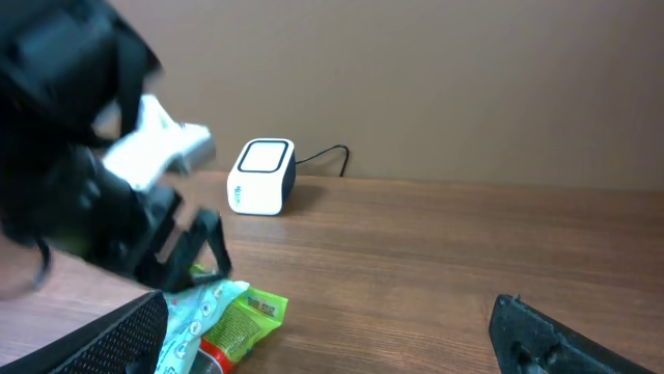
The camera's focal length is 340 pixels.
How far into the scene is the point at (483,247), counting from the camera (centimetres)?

42.4 cm

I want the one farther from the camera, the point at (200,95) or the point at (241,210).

the point at (200,95)

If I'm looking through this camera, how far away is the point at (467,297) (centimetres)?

34.8 cm

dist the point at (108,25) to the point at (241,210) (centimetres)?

38.0 cm

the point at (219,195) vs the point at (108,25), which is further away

the point at (219,195)

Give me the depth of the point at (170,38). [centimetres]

60.8 cm

